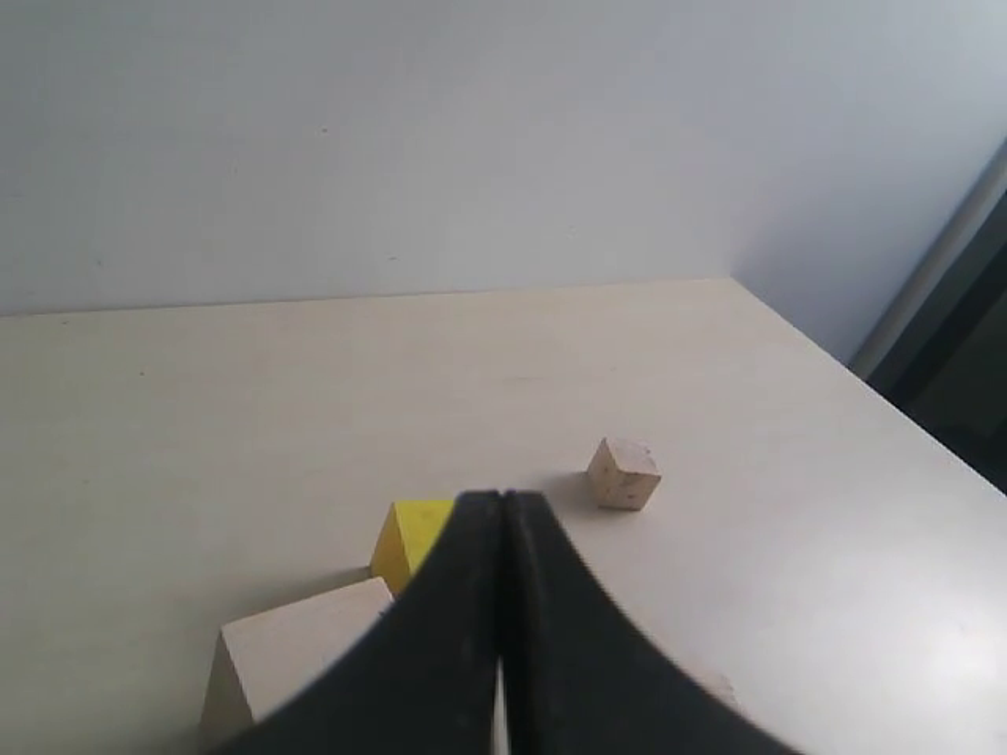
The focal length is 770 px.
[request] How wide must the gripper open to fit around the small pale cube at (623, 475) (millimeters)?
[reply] 58 millimeters
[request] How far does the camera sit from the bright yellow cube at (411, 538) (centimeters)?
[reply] 44.0 centimeters
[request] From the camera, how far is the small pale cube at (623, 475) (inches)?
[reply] 23.4 inches
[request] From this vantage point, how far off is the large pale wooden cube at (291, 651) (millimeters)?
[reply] 345 millimeters
